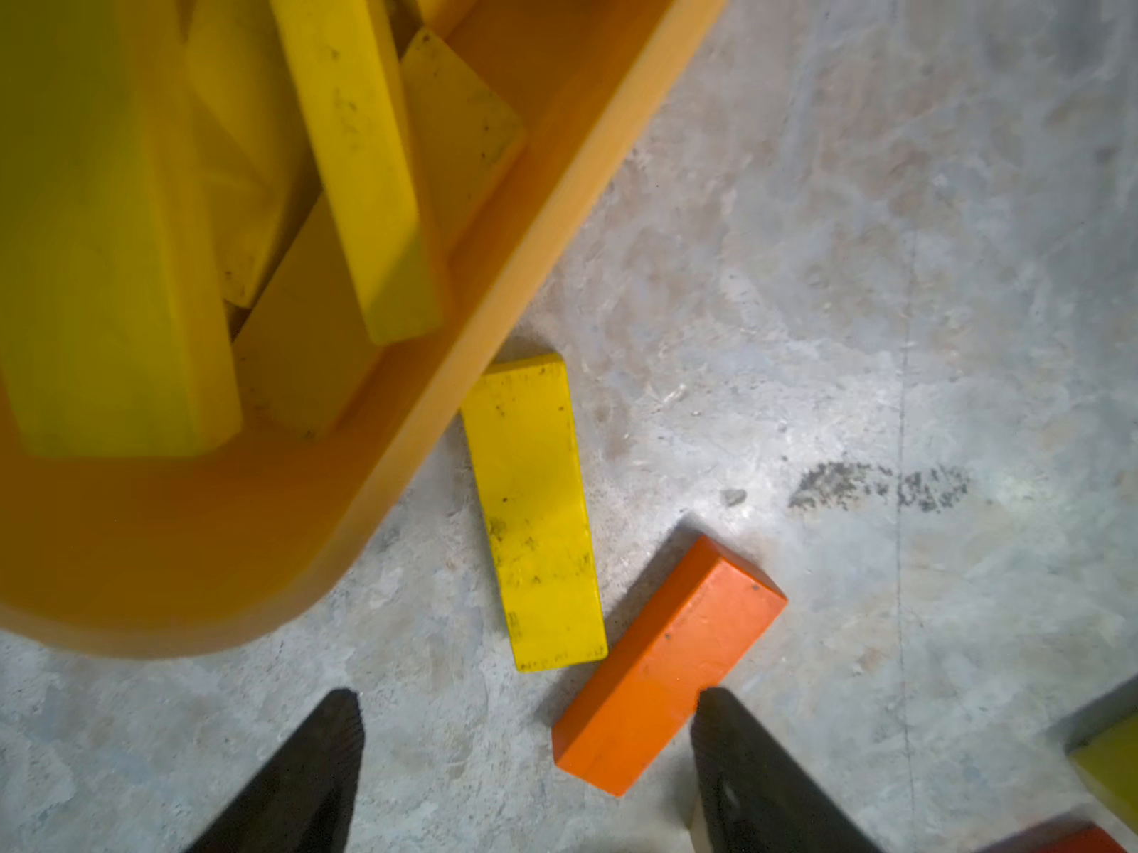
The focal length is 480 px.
Is a rightward move in the image the correct choice for getting from the yellow brick near [518, 406] to the orange bar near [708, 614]?
(a) yes (b) no
a

A pointer held at the orange bar should indicate the yellow brick near [518, 406]. Which way in the image does it aim horizontally, left or right?
(a) right (b) left
b

